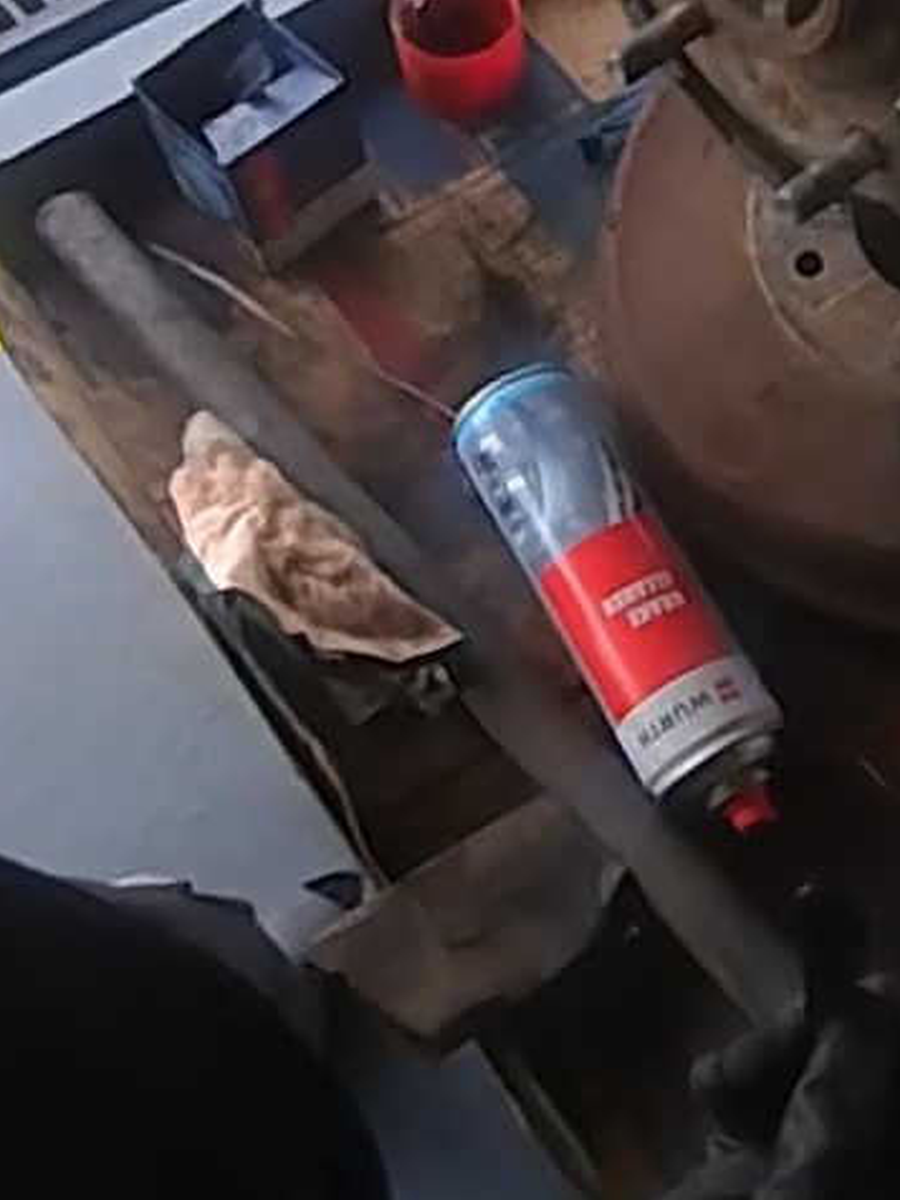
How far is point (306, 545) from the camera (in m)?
0.624
